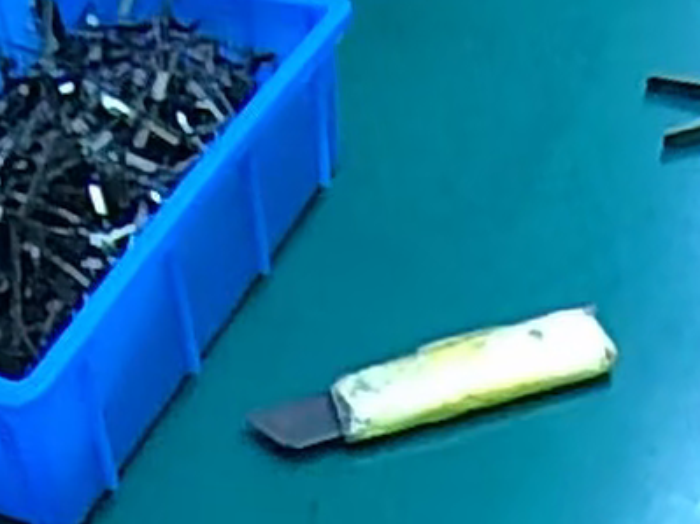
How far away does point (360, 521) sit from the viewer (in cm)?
38.7

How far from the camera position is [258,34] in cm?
48.0

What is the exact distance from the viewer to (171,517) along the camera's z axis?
1.273 ft

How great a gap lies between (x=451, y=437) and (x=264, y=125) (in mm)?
110

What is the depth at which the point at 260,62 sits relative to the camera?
1.564 feet

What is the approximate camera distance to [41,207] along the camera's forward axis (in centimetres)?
42.1

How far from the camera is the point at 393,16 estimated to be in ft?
1.957

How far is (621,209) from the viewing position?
48.2cm

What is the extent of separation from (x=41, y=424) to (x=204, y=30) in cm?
18.5

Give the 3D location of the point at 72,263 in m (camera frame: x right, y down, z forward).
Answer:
(-0.080, 0.000, 0.409)

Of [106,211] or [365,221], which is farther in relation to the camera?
[365,221]

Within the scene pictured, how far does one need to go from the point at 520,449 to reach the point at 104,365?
0.395 feet

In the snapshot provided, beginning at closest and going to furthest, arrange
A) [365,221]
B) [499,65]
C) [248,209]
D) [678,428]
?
[678,428]
[248,209]
[365,221]
[499,65]

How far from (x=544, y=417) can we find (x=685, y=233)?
0.098 m

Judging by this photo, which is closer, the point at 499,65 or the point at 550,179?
the point at 550,179

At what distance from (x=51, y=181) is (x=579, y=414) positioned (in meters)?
0.171

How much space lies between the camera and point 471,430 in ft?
1.331

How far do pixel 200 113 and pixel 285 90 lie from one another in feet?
0.112

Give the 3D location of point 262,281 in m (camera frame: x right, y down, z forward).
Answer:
(-0.028, 0.006, 0.458)

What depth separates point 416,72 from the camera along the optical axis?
56.9cm

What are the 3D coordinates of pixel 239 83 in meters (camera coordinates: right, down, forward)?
(-0.037, -0.060, 0.473)

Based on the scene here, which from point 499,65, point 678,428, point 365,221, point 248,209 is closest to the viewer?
point 678,428

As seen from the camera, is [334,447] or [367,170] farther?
[367,170]
